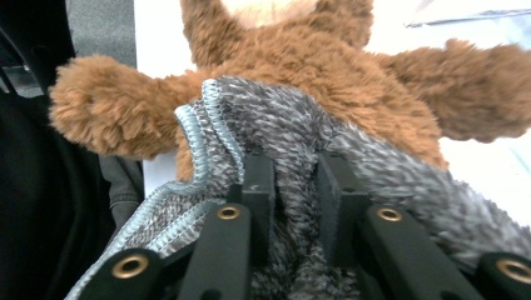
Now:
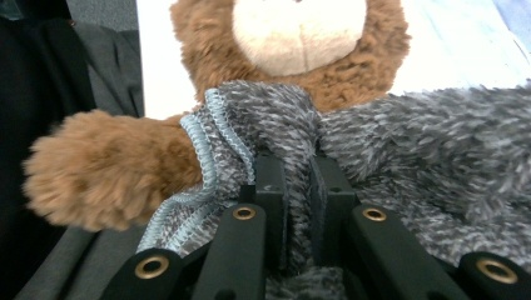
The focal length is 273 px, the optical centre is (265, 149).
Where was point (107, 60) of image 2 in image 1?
hidden
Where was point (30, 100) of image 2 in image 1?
[33, 180]
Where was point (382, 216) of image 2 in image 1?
on the gripper
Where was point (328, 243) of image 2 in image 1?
on the gripper
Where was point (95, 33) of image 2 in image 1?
hidden
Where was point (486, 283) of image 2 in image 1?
on the gripper
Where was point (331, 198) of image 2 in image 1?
on the gripper
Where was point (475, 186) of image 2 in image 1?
out of view
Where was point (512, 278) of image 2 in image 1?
on the gripper
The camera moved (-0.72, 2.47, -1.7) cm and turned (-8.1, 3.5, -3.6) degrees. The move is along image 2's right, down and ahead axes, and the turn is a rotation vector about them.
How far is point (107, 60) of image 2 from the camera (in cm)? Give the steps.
Match in image 1: hidden, so can't triangulate
Depth by eye ≈ 33.0 cm
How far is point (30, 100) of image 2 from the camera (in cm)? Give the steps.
Match in image 1: (33, 180)
Lens distortion: small
With the camera's turn undone = (33, 180) rotated by (8.1, -3.5, 3.6) degrees = (3, 126)
Shift in x = 3 - 30 = -27 px
Pixels from centre = 3 - 265 = -262 px
Depth = (focal length × move right - pixels from centre × move ahead) / shift = (273 × (-0.72) - (-262) × (-1.7)) / (-27) = (-196.56 - 445.4) / (-27) = -641.96 / (-27) = 23.8 cm
